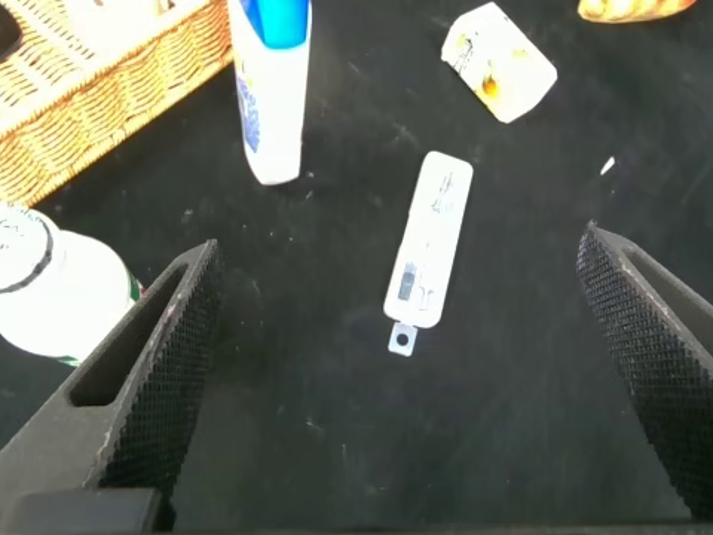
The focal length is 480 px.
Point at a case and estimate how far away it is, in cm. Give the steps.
Pixel: (432, 237)
Opposite edges: (398, 249), (453, 261)
Size in the image = √((453 − 398)² + (261 − 249)²) = 56 px
True size ≈ 3.8 cm
Depth = focal length × true size ÷ size in the image = 480 × 3.8 ÷ 56 = 32.6 cm
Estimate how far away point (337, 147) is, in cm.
34.4
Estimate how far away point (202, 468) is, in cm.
25.9
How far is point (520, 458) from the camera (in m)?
0.29
